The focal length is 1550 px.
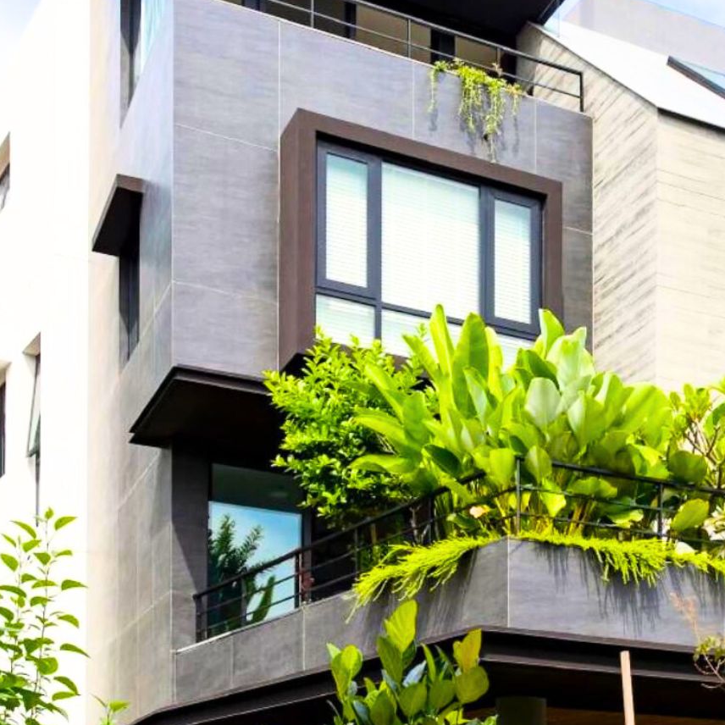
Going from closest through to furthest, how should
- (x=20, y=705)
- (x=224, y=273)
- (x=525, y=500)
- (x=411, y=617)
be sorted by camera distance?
(x=411, y=617) → (x=20, y=705) → (x=525, y=500) → (x=224, y=273)

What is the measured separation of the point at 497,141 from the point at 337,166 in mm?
1899

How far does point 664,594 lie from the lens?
10.5 meters

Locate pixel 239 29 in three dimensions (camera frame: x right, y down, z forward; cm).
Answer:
(-111, -299, 1387)

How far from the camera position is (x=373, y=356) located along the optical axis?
41.6 ft

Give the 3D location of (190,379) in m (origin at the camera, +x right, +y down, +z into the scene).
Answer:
(-1.42, 0.14, 12.88)

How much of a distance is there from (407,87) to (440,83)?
0.36 metres

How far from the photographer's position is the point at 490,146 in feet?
48.5

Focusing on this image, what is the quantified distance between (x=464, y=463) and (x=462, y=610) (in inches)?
42.4

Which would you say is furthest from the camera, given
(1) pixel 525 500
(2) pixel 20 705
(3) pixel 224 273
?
(3) pixel 224 273

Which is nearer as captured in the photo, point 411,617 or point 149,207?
point 411,617

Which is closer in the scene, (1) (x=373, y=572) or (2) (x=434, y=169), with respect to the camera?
(1) (x=373, y=572)

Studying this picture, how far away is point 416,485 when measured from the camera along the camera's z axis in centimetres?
1130

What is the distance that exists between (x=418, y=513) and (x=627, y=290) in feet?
12.4

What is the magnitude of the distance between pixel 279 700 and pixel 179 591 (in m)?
2.30

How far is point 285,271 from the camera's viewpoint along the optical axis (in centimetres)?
1334

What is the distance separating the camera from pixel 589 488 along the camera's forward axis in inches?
424

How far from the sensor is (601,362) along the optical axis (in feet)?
48.0

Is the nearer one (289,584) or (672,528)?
(672,528)

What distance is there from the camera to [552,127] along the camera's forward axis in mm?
15238

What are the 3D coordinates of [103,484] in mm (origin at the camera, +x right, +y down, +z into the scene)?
(-2798, 1313, 16891)

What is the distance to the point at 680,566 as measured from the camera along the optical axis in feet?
34.9

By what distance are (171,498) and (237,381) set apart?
58.6 inches
